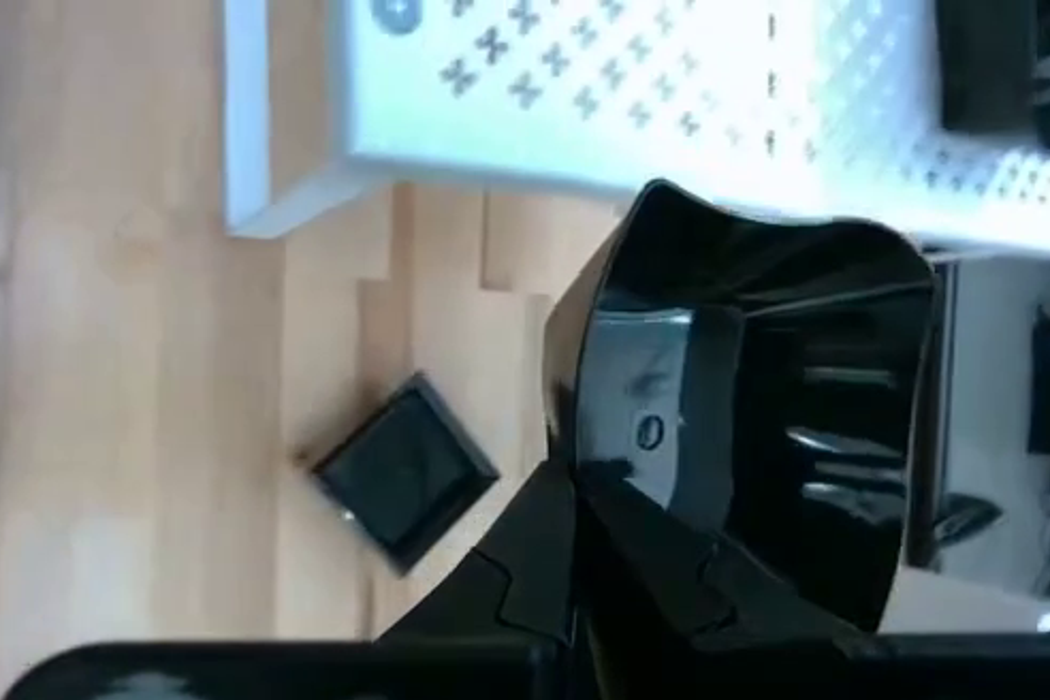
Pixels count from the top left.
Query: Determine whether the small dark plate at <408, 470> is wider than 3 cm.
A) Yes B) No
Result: A
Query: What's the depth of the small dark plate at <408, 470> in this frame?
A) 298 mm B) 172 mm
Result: A
